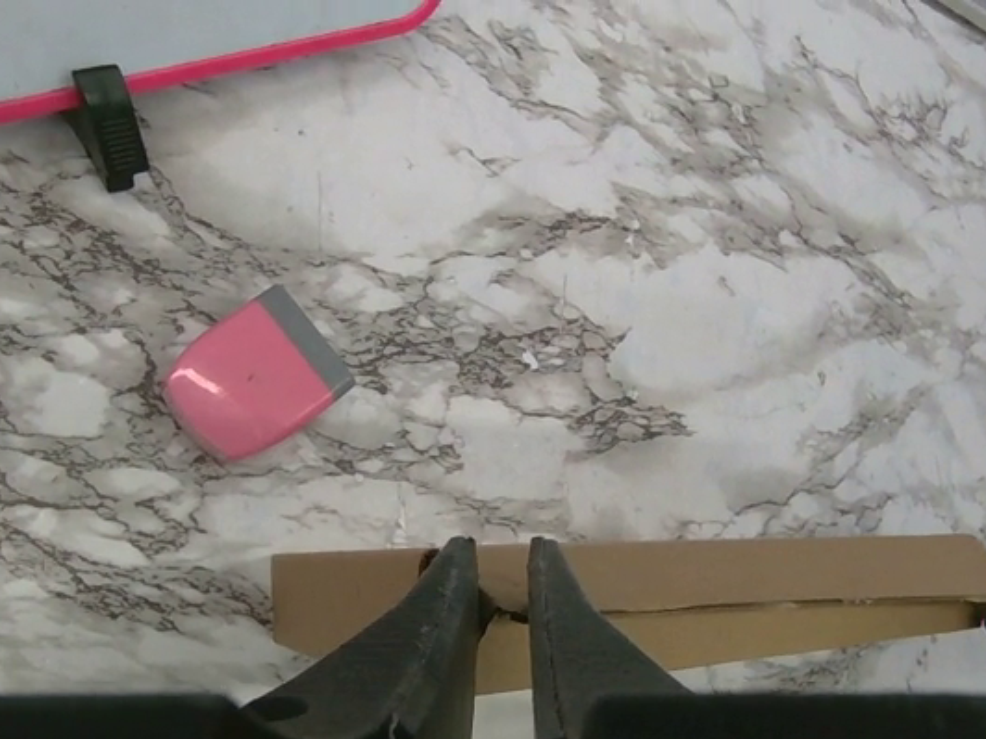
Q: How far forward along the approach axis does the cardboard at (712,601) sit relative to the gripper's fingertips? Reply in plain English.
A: Along the tool axis, the cardboard at (712,601) sits beyond the tool tip by 1.2 centimetres.
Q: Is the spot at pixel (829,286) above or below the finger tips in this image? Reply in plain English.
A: The spot at pixel (829,286) appears above the finger tips in the image.
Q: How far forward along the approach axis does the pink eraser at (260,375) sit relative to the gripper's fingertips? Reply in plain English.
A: Along the tool axis, the pink eraser at (260,375) sits beyond the tool tip by 10.6 centimetres.
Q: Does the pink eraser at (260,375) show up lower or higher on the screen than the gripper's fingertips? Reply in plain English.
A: The pink eraser at (260,375) is higher in the image.
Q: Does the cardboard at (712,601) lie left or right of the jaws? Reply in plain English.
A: To line up with the cardboard at (712,601), the gripper must shift right.
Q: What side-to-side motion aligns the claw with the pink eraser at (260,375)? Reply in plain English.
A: Taken left-right from the claw, the pink eraser at (260,375) is located 8.4 centimetres to the left.
